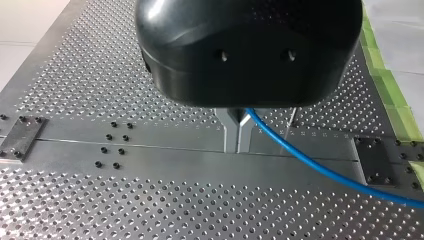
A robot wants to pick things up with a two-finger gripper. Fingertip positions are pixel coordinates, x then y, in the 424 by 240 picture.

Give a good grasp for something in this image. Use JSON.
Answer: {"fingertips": [[341, 214], [344, 185]]}

